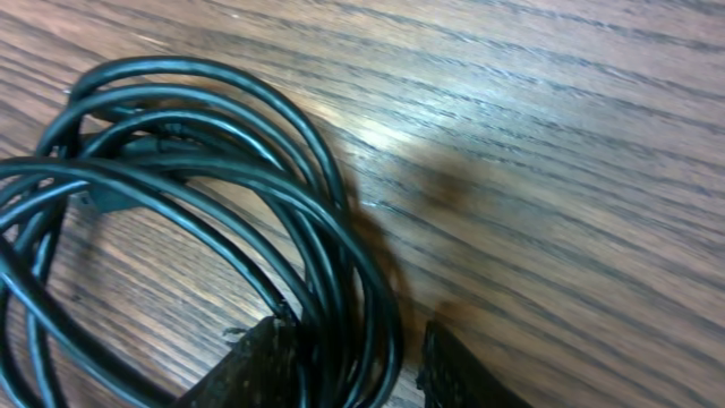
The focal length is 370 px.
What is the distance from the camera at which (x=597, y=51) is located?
0.311 ft

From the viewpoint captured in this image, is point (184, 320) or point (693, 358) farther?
point (184, 320)

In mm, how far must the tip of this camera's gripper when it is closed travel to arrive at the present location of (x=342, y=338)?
9

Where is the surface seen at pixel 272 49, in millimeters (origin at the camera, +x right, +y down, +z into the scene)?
(-27, -47, 112)

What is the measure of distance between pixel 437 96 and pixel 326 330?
7.2 cm

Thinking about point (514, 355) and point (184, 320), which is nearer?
point (514, 355)

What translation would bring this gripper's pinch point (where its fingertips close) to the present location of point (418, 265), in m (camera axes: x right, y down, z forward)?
(0.017, -0.017, 0.011)

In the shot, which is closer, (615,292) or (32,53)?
(615,292)

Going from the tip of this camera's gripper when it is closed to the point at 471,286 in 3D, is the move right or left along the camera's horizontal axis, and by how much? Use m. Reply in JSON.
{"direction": "right", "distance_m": 0.032}

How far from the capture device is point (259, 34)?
11.3 cm

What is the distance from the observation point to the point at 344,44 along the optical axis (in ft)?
0.354

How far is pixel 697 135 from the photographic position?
91mm

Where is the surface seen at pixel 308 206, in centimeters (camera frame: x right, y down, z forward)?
(-1.3, 0.1, 9.7)

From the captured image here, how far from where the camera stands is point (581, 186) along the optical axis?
0.096 metres

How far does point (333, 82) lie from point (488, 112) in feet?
0.149

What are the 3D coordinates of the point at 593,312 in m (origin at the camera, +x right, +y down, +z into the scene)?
(0.062, 0.029, 0.097)

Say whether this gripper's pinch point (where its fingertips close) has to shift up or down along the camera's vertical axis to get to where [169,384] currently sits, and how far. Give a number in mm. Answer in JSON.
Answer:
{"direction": "down", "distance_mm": 27}

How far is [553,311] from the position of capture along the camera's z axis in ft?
0.324

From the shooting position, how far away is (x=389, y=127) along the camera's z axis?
10.6cm

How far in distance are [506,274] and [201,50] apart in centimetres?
11.6

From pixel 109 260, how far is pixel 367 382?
0.320ft

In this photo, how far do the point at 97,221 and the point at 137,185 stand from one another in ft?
0.150

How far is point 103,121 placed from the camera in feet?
0.402

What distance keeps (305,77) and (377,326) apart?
0.076 meters

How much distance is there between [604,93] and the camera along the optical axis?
0.311 ft
